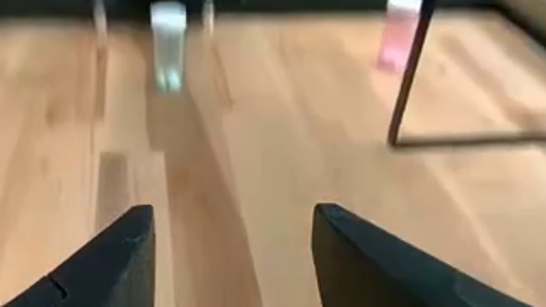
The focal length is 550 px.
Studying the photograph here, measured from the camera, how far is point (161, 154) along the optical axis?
0.369m

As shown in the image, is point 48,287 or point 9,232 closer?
point 48,287

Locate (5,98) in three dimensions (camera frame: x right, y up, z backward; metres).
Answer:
(-0.208, 0.043, -0.404)

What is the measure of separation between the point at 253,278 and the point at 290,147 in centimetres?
12.2

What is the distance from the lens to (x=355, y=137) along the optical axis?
1.345 ft

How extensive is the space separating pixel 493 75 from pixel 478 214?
0.624 ft

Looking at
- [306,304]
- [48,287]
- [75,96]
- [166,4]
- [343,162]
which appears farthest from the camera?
[166,4]

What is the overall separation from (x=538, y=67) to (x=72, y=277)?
1.740 feet

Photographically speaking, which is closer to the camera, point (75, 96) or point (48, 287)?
point (48, 287)

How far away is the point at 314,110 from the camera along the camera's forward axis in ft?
1.425

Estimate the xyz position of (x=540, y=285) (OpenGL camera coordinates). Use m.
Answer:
(0.138, -0.069, -0.315)

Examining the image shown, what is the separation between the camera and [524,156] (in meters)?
0.411

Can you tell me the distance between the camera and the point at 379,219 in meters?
0.343

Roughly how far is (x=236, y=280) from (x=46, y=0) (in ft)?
1.204

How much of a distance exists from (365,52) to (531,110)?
0.466ft

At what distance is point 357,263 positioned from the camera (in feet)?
0.282

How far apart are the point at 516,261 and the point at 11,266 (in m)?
0.275

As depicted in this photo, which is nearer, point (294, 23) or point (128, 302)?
point (128, 302)

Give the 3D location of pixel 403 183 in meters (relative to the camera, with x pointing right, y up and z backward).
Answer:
(0.082, -0.019, -0.372)

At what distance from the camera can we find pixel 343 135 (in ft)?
1.346

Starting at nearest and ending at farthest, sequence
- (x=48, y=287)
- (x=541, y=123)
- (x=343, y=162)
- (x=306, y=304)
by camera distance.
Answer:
(x=48, y=287) → (x=306, y=304) → (x=343, y=162) → (x=541, y=123)

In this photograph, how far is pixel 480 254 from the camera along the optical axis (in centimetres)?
32.9

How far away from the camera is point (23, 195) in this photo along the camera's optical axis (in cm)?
32.2
